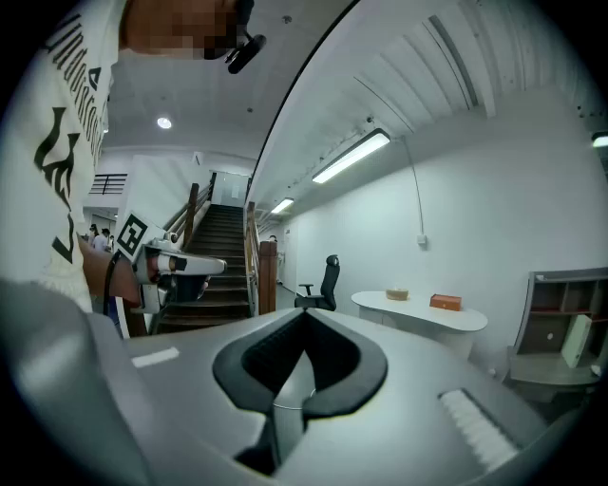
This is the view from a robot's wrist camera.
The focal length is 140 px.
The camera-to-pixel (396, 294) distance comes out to 1.19m.
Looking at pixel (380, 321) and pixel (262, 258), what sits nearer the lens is pixel (380, 321).
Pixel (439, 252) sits 1.07m from the camera.
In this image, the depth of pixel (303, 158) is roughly 2.02m.
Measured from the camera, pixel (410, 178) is 1.34m away.
